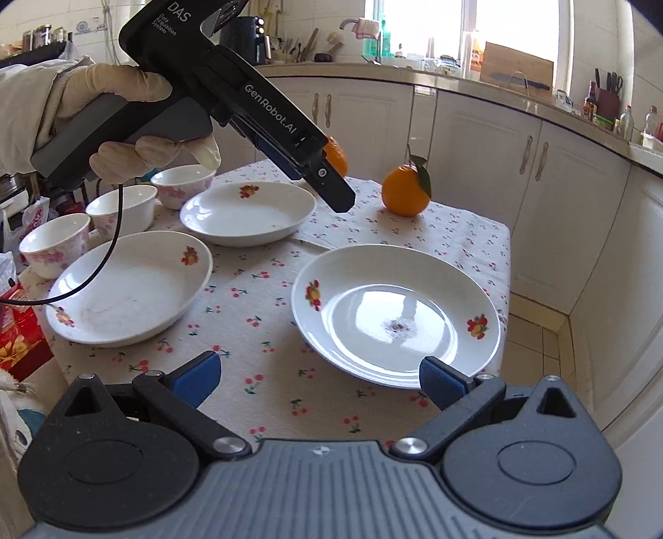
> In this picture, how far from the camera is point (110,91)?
Its depth is about 12.0 centimetres.
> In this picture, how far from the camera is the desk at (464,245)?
Its depth is about 40.9 centimetres.
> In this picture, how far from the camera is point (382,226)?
Its depth is about 43.8 centimetres.
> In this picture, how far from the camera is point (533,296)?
Its depth is about 103.3 centimetres.
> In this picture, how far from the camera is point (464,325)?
Its depth is about 26.0 centimetres.
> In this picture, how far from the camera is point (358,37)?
Its depth is about 112.1 centimetres.
